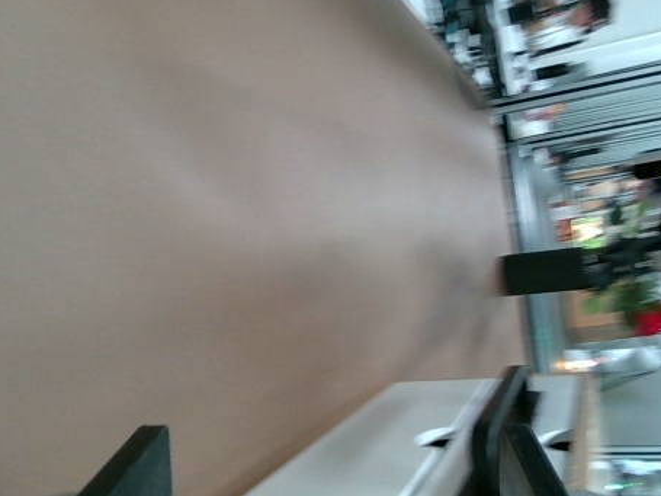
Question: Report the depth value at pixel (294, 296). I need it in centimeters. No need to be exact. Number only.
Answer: 45

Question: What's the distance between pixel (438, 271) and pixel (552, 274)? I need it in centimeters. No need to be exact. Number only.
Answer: 52

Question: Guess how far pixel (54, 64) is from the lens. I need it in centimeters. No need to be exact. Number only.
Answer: 27

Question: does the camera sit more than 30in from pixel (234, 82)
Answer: No.

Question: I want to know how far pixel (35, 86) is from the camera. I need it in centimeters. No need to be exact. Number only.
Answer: 26

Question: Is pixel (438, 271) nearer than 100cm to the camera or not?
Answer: Yes.

